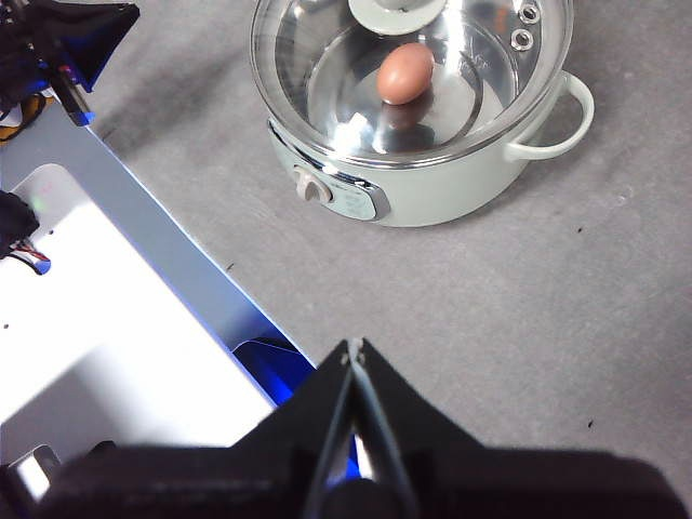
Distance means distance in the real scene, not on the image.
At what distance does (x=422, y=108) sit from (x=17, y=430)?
47.8 centimetres

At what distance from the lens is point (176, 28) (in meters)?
0.58

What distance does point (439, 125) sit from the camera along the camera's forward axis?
0.45 m

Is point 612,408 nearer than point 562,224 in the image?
Yes

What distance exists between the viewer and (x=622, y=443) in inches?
15.23

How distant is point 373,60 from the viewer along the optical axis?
0.48 meters

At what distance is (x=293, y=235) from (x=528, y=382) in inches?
9.92

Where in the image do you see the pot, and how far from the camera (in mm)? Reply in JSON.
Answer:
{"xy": [433, 185], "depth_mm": 360}

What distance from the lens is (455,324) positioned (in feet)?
1.42

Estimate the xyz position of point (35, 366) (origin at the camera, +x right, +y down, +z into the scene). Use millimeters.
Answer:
(-305, 103, 467)

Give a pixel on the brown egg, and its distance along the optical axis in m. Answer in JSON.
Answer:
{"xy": [406, 72], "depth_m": 0.415}

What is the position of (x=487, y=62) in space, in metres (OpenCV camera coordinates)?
(0.116, -0.172, 0.429)

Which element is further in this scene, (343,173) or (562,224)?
(562,224)

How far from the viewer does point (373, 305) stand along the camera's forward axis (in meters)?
0.45

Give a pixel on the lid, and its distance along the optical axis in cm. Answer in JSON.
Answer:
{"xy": [433, 75], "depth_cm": 46.3}

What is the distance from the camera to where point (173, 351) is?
0.45 m

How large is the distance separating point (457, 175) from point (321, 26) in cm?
20.8

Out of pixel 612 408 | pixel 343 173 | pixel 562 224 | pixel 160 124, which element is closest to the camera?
pixel 343 173

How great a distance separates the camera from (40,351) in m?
0.47

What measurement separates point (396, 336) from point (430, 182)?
0.500ft
